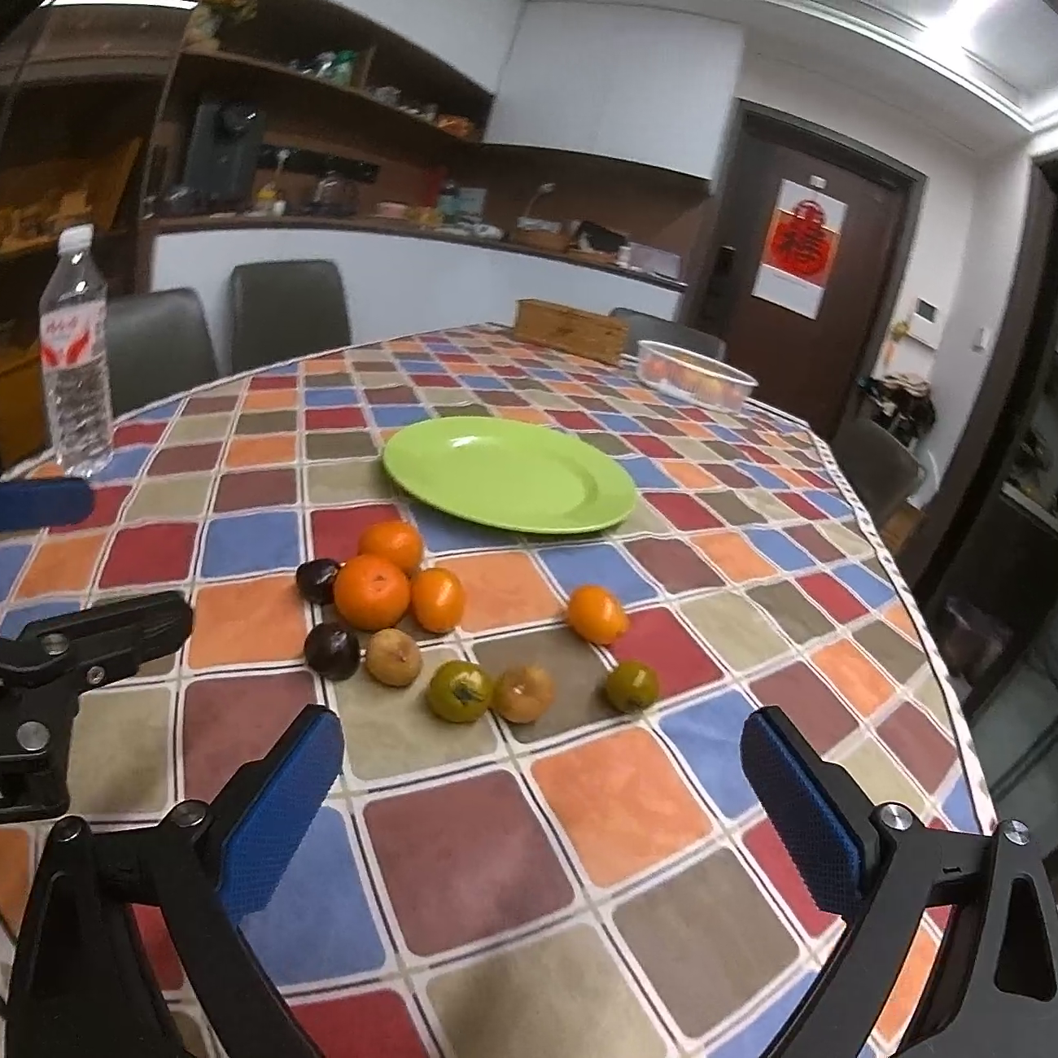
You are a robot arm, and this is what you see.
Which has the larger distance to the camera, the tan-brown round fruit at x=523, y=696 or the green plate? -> The green plate
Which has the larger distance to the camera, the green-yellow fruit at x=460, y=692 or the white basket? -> The white basket
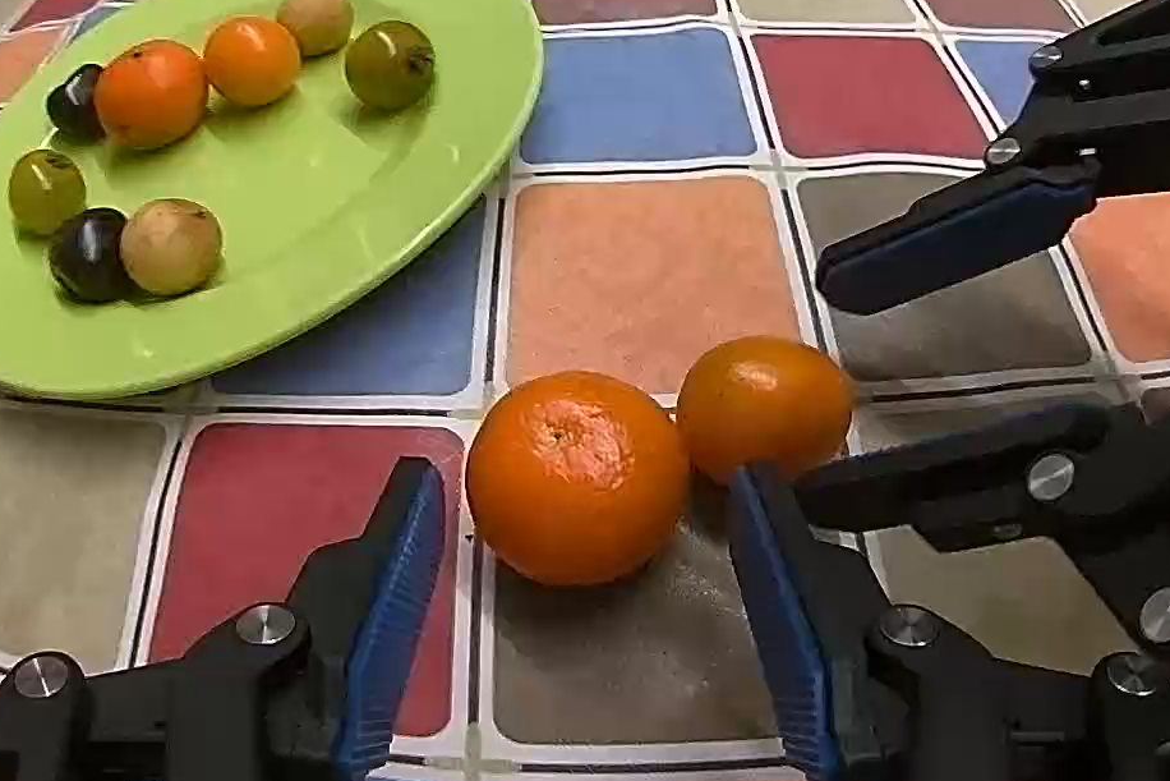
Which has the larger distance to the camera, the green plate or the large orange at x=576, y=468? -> The green plate
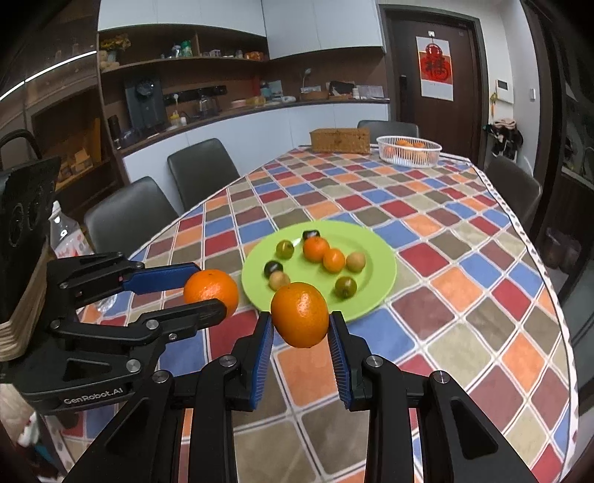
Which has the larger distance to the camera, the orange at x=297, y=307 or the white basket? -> The white basket
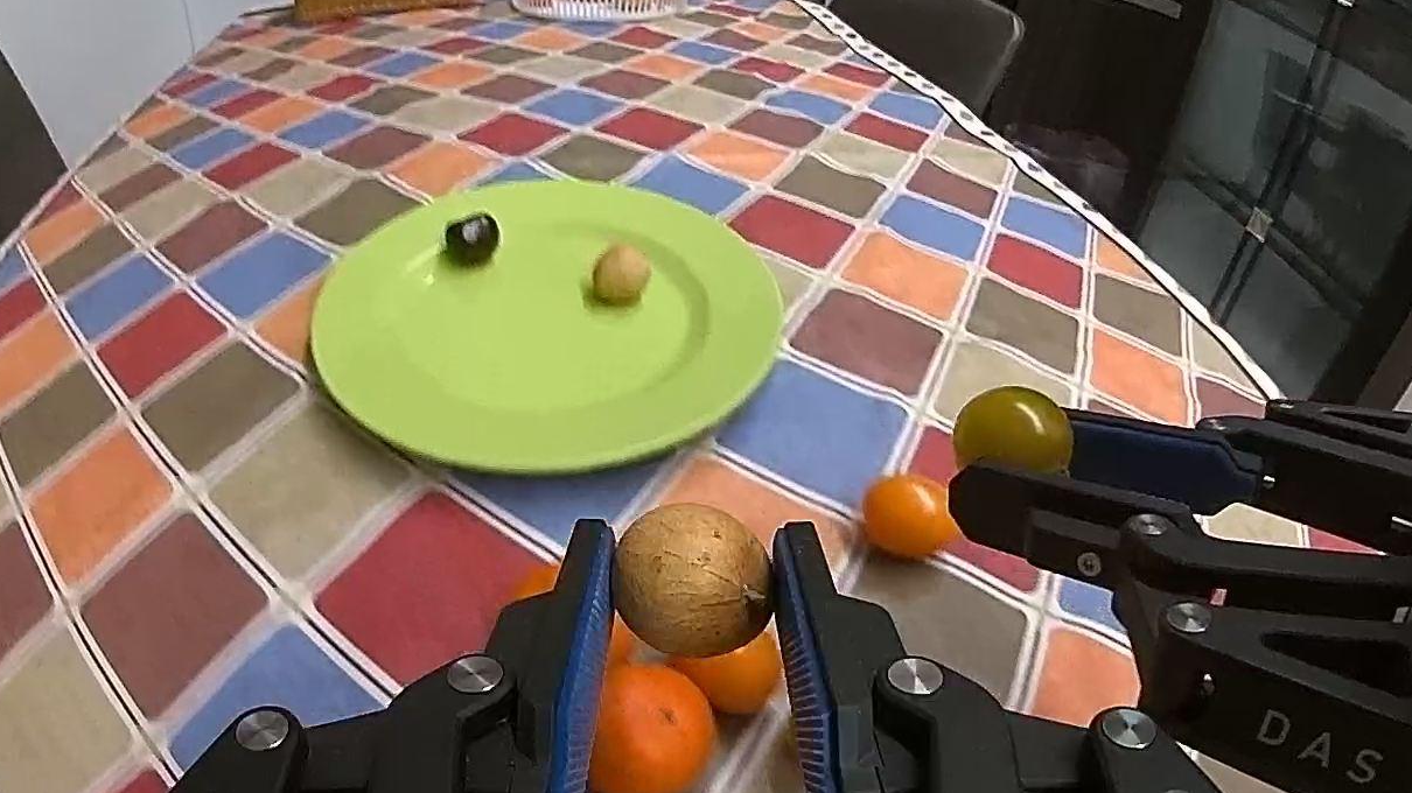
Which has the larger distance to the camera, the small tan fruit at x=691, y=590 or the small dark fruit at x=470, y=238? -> The small dark fruit
